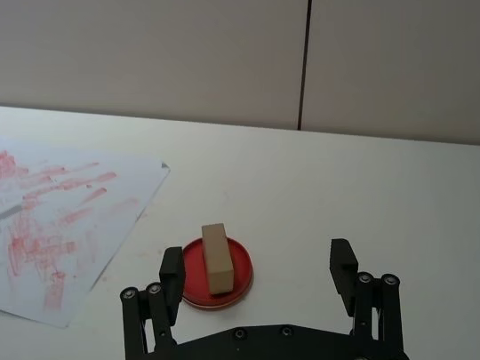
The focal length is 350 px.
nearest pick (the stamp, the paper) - The stamp
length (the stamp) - 53 mm
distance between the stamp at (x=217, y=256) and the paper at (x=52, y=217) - 195 mm
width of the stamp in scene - 19 mm
